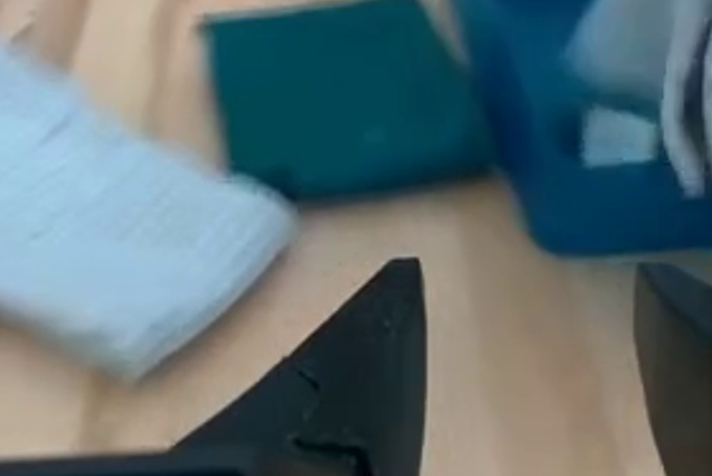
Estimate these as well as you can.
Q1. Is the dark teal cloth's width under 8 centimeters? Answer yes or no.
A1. No

